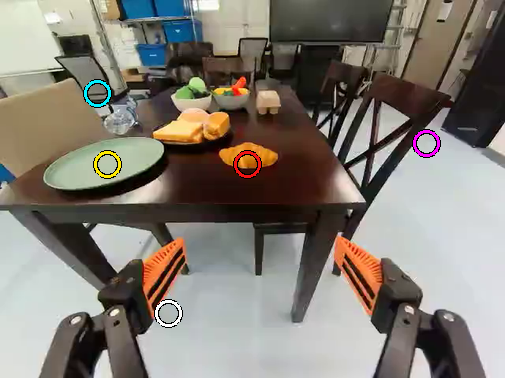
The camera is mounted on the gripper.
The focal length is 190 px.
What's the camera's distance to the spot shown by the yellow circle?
~46.0 cm

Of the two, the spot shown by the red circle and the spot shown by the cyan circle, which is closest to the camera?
the spot shown by the red circle

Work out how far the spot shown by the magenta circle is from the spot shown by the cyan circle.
~427.3 cm

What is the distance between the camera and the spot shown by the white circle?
~84.5 cm

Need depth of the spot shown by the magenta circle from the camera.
~226.1 cm

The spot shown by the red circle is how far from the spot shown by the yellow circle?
~34.6 cm

